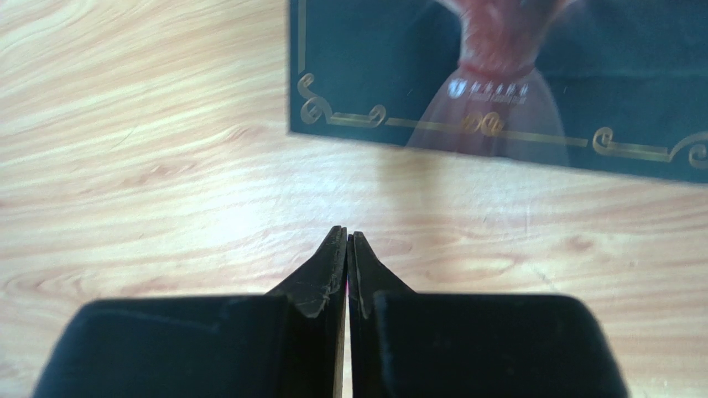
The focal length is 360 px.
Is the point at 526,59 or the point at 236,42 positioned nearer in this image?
the point at 526,59

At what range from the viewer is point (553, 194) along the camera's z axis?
16.4 centimetres

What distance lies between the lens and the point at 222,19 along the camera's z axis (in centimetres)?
17.1

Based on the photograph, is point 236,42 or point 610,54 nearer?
point 610,54

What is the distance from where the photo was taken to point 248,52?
0.173 m

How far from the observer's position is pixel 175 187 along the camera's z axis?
211 mm

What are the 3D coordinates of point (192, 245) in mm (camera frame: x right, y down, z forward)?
(-98, 30, 223)

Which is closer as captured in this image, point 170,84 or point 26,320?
point 170,84

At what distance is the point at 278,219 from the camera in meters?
0.202

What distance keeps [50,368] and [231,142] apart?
171 mm

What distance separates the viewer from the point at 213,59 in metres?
0.179

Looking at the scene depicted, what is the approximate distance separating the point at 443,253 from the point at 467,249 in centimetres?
1.2

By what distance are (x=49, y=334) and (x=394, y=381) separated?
373 millimetres

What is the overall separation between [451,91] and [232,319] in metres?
0.145

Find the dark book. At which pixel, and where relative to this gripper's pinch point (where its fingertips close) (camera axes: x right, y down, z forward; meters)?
(374, 67), offset (0.012, -0.075, 0.008)

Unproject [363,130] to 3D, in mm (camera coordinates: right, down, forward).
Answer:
(7, -32, 170)

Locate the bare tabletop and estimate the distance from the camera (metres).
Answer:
(166,166), 0.207 metres

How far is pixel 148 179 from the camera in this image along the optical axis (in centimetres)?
21.3

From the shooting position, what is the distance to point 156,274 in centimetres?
23.9
